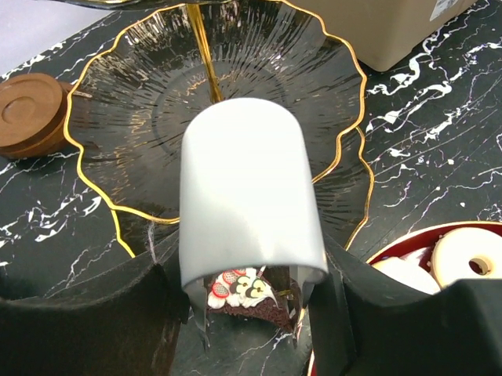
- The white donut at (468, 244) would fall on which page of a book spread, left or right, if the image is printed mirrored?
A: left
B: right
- A
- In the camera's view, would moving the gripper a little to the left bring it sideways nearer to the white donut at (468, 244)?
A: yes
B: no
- B
